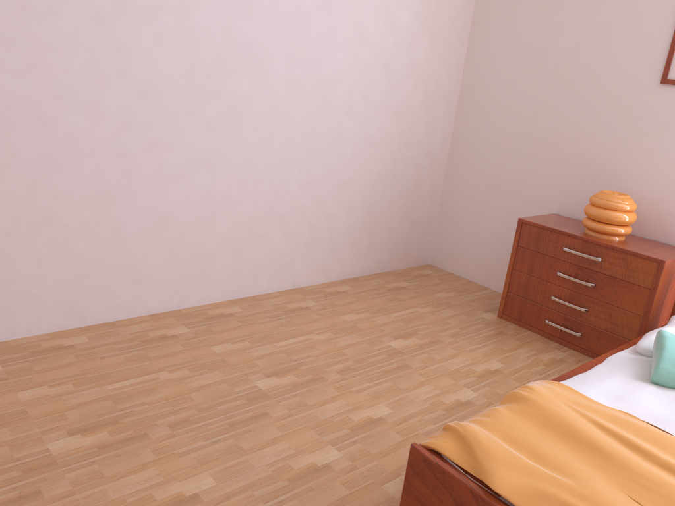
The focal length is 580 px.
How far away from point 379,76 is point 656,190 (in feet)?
5.53

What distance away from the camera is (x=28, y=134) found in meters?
2.37

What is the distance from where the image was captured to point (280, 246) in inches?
134

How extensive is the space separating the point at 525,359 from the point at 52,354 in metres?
2.25

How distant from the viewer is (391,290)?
12.3ft

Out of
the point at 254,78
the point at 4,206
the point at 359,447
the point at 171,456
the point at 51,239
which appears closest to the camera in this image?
the point at 171,456

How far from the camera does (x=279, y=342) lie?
112 inches

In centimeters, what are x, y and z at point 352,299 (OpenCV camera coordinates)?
(9, 28, 353)

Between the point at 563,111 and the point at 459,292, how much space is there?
1300 mm

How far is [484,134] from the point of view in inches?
156

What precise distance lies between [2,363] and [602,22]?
11.4ft

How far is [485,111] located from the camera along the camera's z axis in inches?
155

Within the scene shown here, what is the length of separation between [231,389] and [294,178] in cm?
137

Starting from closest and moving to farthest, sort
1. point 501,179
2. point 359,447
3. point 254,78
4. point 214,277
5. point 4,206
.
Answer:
1. point 359,447
2. point 4,206
3. point 254,78
4. point 214,277
5. point 501,179

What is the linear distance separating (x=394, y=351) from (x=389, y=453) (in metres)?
0.85

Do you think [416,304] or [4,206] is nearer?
[4,206]

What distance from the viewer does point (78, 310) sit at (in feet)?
8.94

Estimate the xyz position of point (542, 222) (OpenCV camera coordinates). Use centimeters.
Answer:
(116, -17, 332)

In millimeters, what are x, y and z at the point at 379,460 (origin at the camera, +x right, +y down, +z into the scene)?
(148, 733, 2061)

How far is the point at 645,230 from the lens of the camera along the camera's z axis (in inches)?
128

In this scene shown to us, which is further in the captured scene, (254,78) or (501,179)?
(501,179)

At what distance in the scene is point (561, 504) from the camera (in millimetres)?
1459

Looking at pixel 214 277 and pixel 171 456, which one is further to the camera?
pixel 214 277
